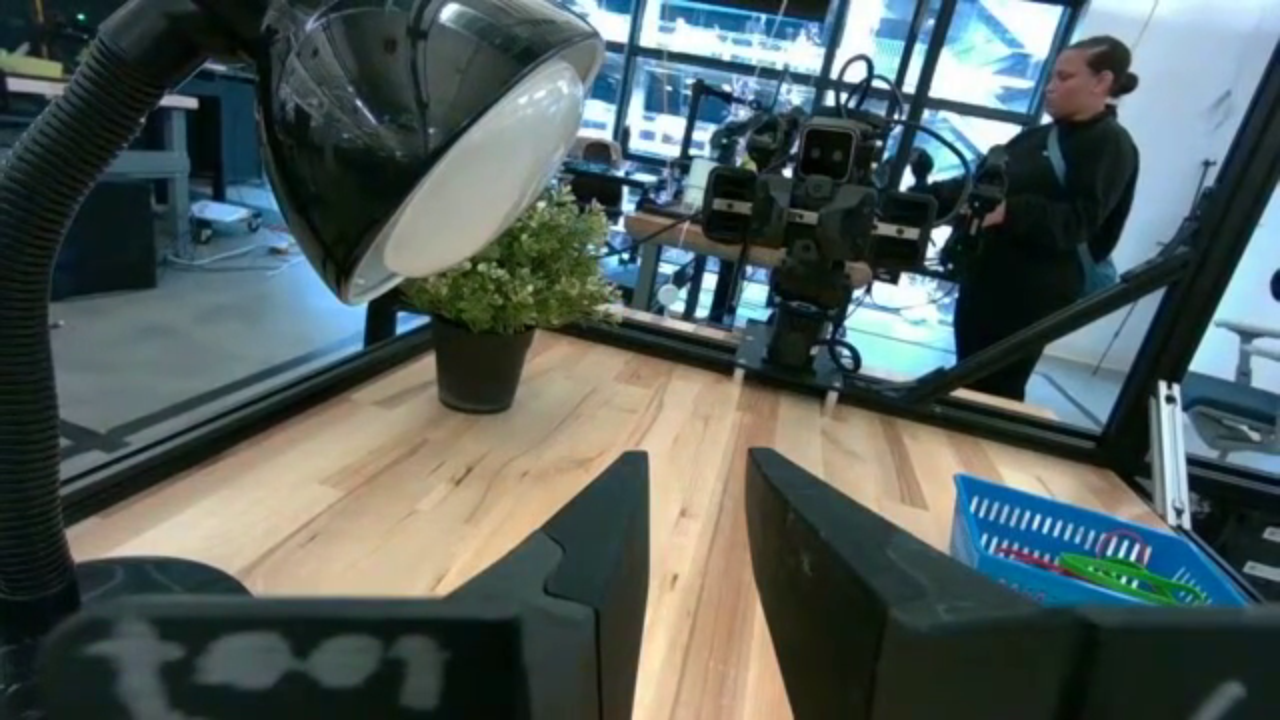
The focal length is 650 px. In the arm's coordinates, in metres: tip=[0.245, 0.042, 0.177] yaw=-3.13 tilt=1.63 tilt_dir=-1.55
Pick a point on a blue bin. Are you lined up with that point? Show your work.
Blue bin: at (1011, 519)
Where the gripper would land if it went straight down: below the image
Error right in the image: about 0.284 m
Error up in the image: about 0.313 m
Image right, in the arm's axes = (cos(yaw), sin(yaw)) = (cos(-3.13), sin(-3.13)) = (-1.000, -0.012)
Image up, in the arm's axes = (-sin(yaw), cos(yaw)) = (0.012, -1.000)
Move = error right * image right + error up * image up = 0.284 * (-1.000, -0.012) + 0.313 * (0.012, -1.000) = (-0.280, -0.316) m
Goal = tip + move = (0.245, 0.042) + (-0.280, -0.316) = (-0.035, -0.274) m
Distance to move = sqrt((-0.280)^2 + (-0.316)^2) = 0.422 m
Lined up (within 0.02 m)? 0.422 >= 0.02, so no
